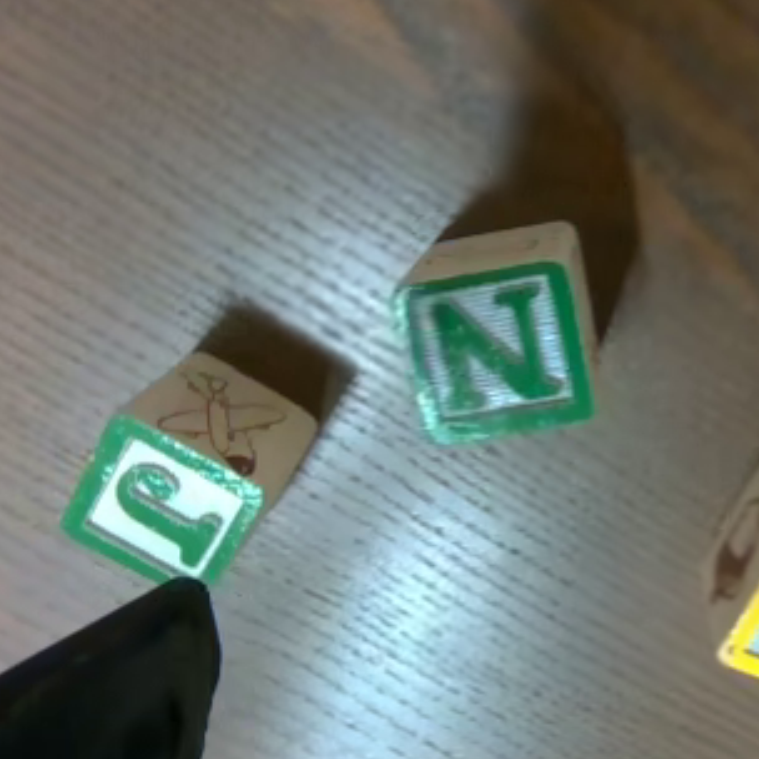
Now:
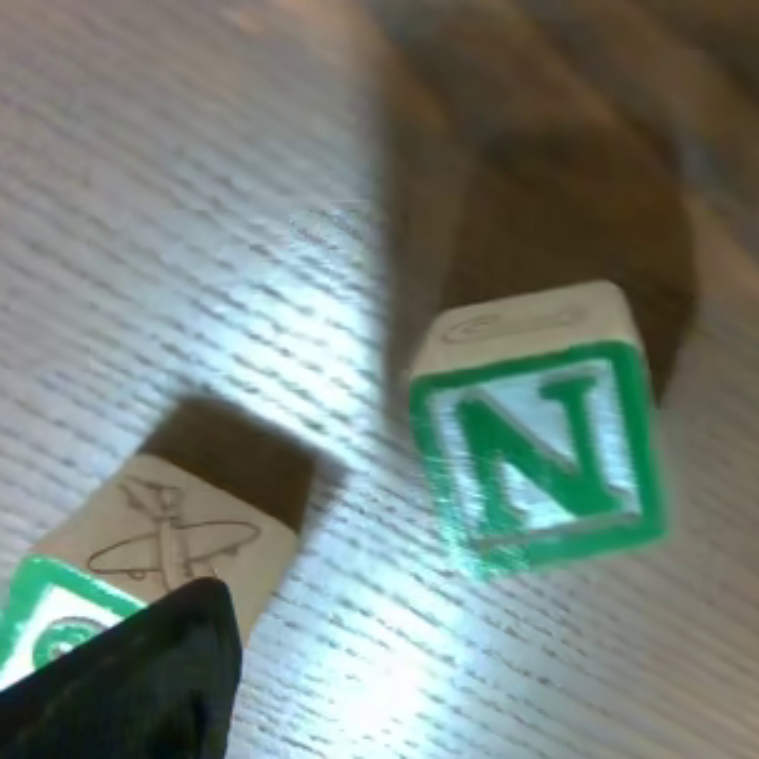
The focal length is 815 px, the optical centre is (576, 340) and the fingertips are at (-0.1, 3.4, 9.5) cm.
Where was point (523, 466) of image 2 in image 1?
[483, 358]
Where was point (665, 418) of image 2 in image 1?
[612, 334]
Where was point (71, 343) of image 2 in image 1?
[144, 262]
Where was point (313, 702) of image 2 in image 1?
[329, 561]
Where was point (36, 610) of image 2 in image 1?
[120, 456]
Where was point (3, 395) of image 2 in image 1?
[91, 302]
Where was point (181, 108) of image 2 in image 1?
[230, 77]
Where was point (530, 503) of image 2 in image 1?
[487, 387]
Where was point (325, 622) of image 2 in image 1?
[339, 494]
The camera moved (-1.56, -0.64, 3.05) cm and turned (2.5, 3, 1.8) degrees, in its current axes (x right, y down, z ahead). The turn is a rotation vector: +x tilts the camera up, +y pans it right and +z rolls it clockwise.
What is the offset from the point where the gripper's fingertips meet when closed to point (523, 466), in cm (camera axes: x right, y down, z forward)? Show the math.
Same point in image 1: (483, 358)
Lens distortion: small
Without the rotation = (483, 358) rotated by (-2.5, -3, -1.8) degrees = (440, 398)
Shift in x = 440 - 523 = -83 px
Pixels from centre = 440 - 576 = -136 px
Depth = (focal length * move right - pixels from centre * move ahead) / shift = (815 * (-1.56) - (-136) * 3.05) / (-83) = (-1271.4 - (-414.8)) / (-83) = -856.6 / (-83) = 10.3 cm
Right of the camera = (x - centre x) * depth / focal length = (523 - 576) * 10.3 / 815 = -0.7 cm
Down from the camera = (y - centre y) * depth / focal length = (466 - 340) * 10.3 / 815 = 1.6 cm
From the fingertips = (right, down, depth) - fingertips = (-0.7, 1.6, 10.3) - (-0.1, 3.4, 9.5) = (-0.6, -1.8, 0.8) cm
If I closed now, would that point be between the fingertips? maybe
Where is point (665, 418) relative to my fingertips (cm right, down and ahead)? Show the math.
Same point in image 1: (612, 334)
Lens distortion: small
Without the rotation = (612, 334) rotated by (-2.5, -3, -1.8) degrees = (570, 369)
Shift in x = 570 - 665 = -95 px
Pixels from centre = 570 - 576 = -6 px
Depth = (focal length * move right - pixels from centre * move ahead) / shift = (815 * (-1.56) - (-6) * 3.05) / (-95) = (-1271.4 - (-18.3)) / (-95) = -1253.1 / (-95) = 13.2 cm
Right of the camera = (x - centre x) * depth / focal length = (665 - 576) * 13.2 / 815 = 1.4 cm
Down from the camera = (y - centre y) * depth / focal length = (418 - 340) * 13.2 / 815 = 1.3 cm
From the fingertips = (right, down, depth) - fingertips = (1.4, 1.3, 13.2) - (-0.1, 3.4, 9.5) = (1.5, -2.1, 3.7) cm
If I closed now, would that point be between the fingertips? no
